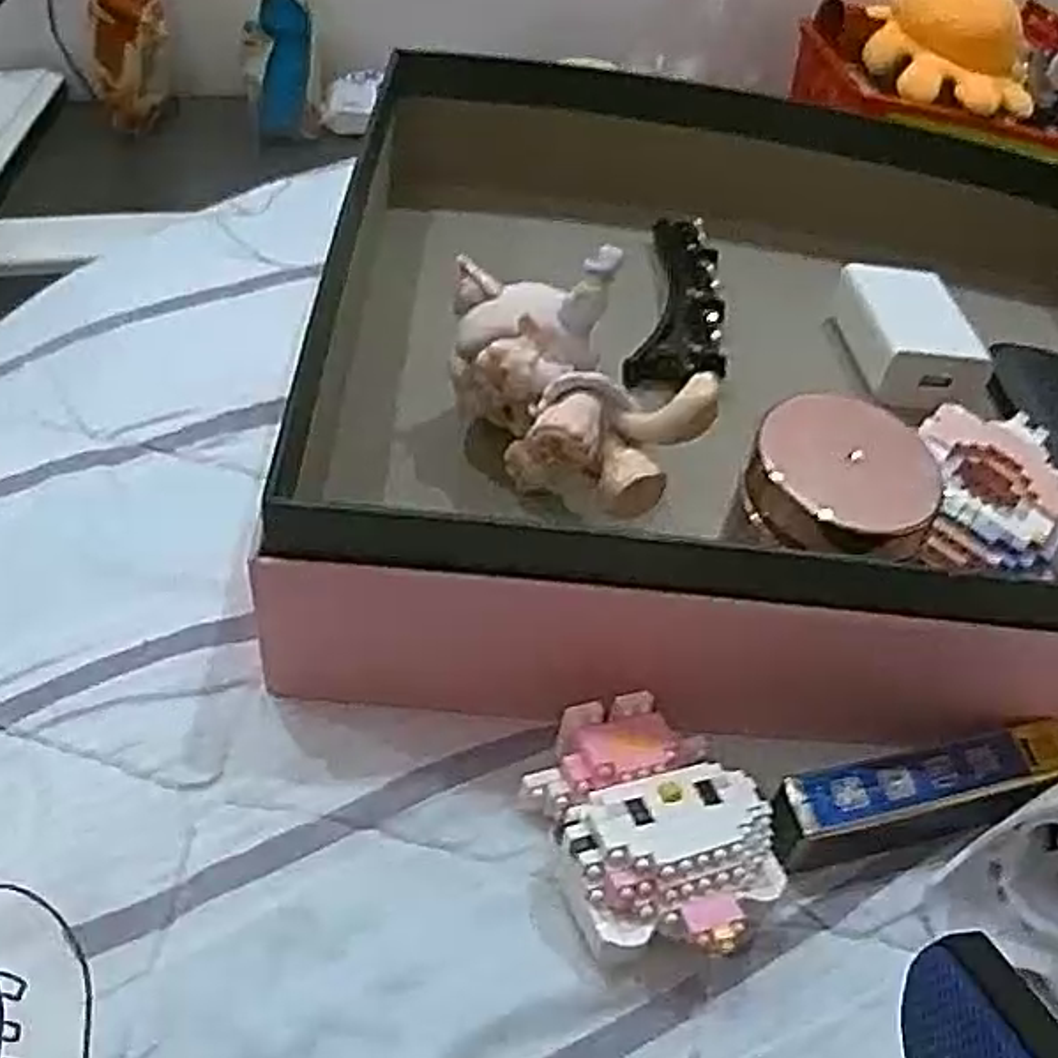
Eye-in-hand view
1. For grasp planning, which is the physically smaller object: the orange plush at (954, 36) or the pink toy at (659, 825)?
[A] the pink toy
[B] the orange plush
[A] the pink toy
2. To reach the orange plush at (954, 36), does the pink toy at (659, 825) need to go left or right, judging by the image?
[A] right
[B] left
[A] right
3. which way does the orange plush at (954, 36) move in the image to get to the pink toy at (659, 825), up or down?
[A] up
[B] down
[B] down
